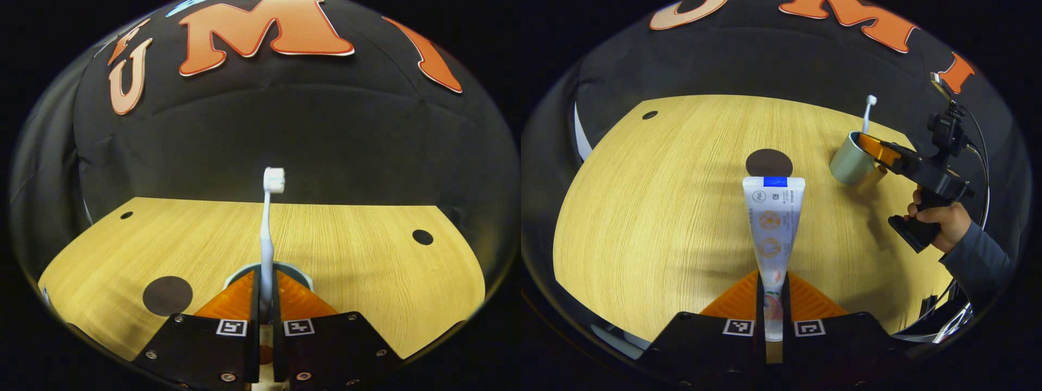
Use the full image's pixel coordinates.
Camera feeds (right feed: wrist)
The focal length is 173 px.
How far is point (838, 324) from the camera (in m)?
0.061
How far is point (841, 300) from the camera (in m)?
0.210
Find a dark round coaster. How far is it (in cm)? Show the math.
Location: (768, 162)
Opposite edges: (745, 162), (792, 162)
Size in pixels = 792 - 745 = 47 px
True size ≈ 8.5 cm
Depth = focal length * true size / size in pixels = 173 * 8.5 / 47 = 31.3 cm
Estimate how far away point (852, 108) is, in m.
0.439
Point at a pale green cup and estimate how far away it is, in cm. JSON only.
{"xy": [852, 162], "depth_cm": 27.2}
